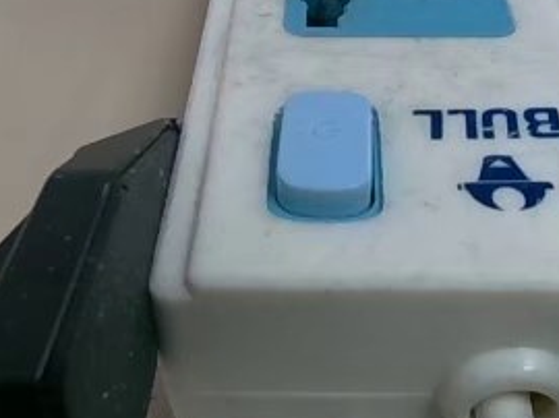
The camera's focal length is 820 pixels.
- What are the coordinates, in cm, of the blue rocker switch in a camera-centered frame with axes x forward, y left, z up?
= (8.9, 0.0, -0.7)
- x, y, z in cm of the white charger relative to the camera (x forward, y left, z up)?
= (8.2, -0.9, -1.7)
